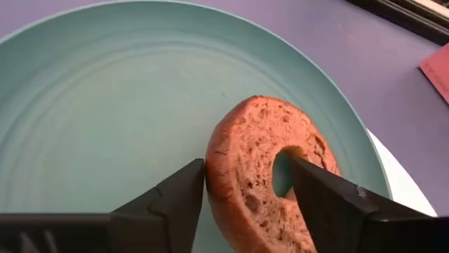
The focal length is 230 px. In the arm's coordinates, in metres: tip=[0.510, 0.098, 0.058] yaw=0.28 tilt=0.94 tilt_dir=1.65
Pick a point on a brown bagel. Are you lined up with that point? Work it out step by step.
Brown bagel: pixel (263, 178)
Where the gripper would land if it went straight down: (247, 165)
Error right in the image ~ 0.005 m
Error up in the image ~ -0.009 m
Image right, in the arm's axes = (cos(yaw), sin(yaw)) = (cos(0.28), sin(0.28)) = (0.961, 0.276)
Image up, in the arm's axes = (-sin(yaw), cos(yaw)) = (-0.276, 0.961)
Move = error right * image right + error up * image up = 0.005 * (0.961, 0.276) + (-0.009) * (-0.276, 0.961) = (0.007, -0.007) m
New position = tip + move = (0.510, 0.098) + (0.007, -0.007) = (0.517, 0.091) m
Distance to move = sqrt(0.007**2 + (-0.007)**2) = 0.010 m
Lined up (within 0.02 m)? 0.010 < 0.02, so yes
